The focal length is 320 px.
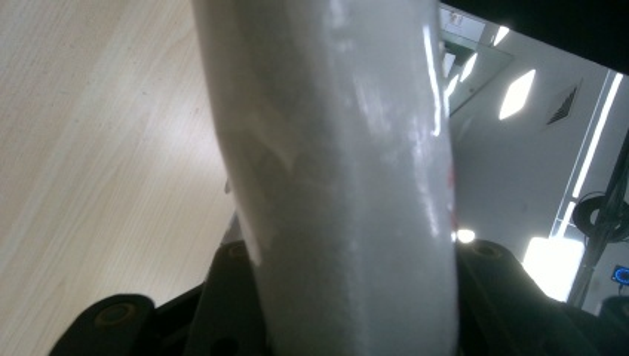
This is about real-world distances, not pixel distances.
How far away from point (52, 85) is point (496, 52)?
3016mm

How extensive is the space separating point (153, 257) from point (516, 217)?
2067 mm

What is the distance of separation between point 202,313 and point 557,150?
2.177 m

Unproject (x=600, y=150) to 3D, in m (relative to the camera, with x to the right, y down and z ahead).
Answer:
(1.418, -0.137, 1.587)

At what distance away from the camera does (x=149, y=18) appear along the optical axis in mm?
223

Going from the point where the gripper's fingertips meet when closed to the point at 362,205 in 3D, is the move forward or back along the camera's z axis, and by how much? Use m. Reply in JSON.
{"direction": "back", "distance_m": 0.056}

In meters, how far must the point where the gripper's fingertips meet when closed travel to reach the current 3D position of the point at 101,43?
0.184

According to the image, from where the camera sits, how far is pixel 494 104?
2426 mm

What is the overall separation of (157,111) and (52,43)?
0.106 m

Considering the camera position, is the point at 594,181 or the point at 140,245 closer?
the point at 140,245

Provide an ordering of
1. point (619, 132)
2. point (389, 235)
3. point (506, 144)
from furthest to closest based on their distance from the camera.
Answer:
1. point (506, 144)
2. point (619, 132)
3. point (389, 235)

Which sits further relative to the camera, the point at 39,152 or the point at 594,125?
the point at 594,125

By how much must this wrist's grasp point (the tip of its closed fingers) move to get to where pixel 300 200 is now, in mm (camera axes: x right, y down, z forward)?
(-11, -3, -56)

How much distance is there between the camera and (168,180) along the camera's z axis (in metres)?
0.331

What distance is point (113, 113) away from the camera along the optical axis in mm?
226

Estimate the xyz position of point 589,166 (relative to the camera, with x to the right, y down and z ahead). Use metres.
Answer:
(1.375, -0.056, 1.596)

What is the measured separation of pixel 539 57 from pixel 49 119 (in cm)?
264.8

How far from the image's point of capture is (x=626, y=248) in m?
1.149

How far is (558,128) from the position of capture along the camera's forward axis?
5.877ft

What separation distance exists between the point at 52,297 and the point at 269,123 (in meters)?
0.284

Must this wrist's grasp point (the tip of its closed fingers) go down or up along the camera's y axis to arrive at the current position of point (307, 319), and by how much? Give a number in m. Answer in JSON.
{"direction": "down", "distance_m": 0.019}

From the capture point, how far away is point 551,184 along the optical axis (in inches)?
68.19

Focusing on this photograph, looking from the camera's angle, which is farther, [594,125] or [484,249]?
[594,125]

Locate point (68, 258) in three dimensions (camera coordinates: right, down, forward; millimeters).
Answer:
(-185, 61, 242)

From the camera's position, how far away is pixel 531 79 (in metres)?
2.115

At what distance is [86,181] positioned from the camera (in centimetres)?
22.8

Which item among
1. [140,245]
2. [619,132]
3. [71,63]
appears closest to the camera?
[71,63]
